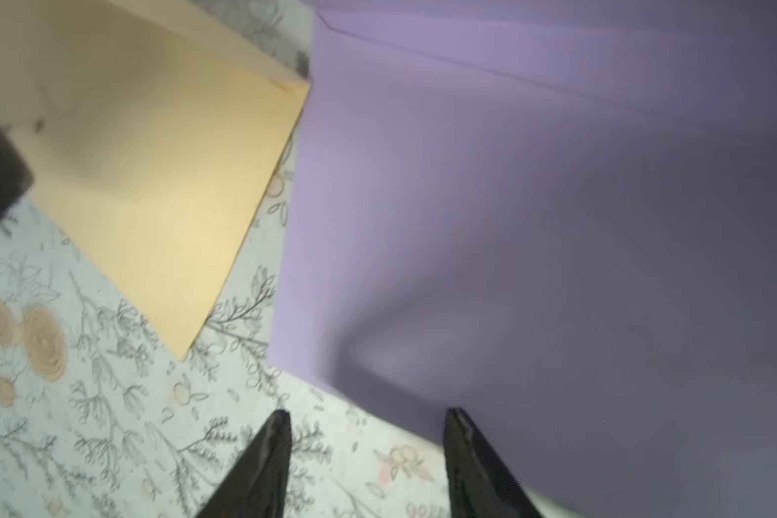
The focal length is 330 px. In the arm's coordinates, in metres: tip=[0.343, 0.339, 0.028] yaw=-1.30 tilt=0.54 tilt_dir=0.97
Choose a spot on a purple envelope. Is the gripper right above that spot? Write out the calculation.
Purple envelope: pixel (566, 197)
Spot straight below the gripper: (382, 406)
Error right in the image ≈ 0.047 m
Error up in the image ≈ 0.061 m
Image right, in the arm's axes = (cos(yaw), sin(yaw)) = (cos(-1.30), sin(-1.30)) = (0.267, -0.964)
Image up, in the arm's axes = (-sin(yaw), cos(yaw)) = (0.964, 0.267)
Move = error right × image right + error up × image up = 0.047 × (0.267, -0.964) + 0.061 × (0.964, 0.267) = (0.071, -0.029) m
Target = tip + move = (0.343, 0.339) + (0.071, -0.029) = (0.414, 0.310) m
Distance to move = √(0.071² + (-0.029)²) = 0.077 m
Lined up (within 0.02 m)? 0.077 ≥ 0.02, so no
